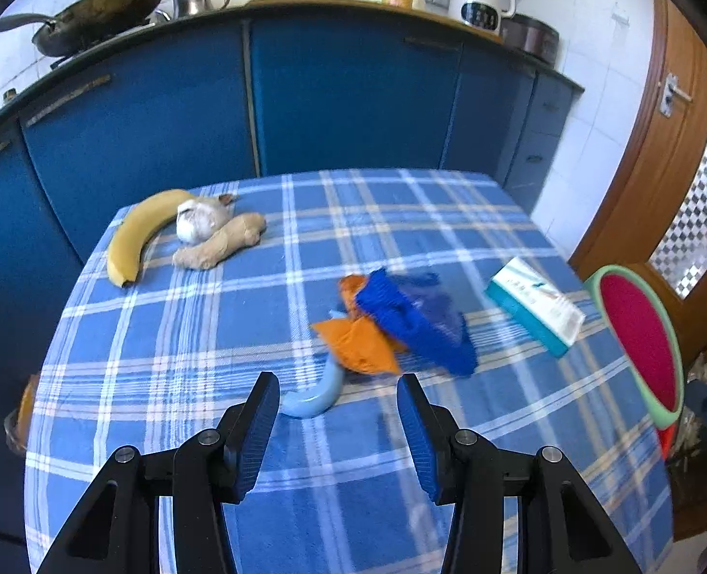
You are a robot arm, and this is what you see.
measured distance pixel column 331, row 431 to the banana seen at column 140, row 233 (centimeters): 26.3
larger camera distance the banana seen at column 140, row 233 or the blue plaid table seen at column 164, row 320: banana
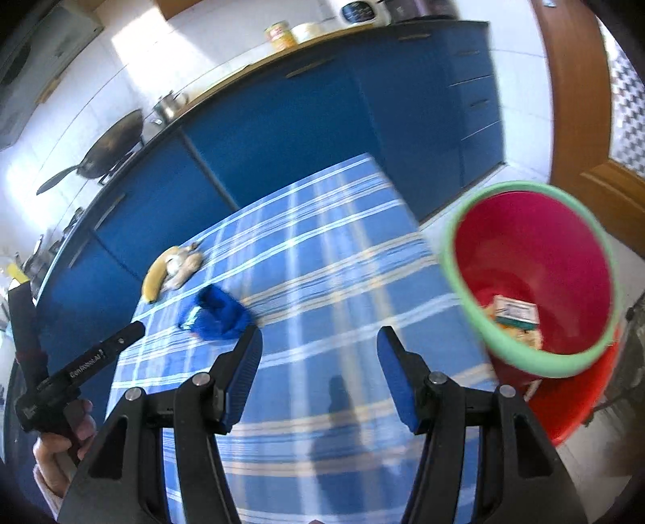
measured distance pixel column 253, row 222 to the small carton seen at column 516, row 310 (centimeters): 49.2
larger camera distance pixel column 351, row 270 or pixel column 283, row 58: pixel column 283, row 58
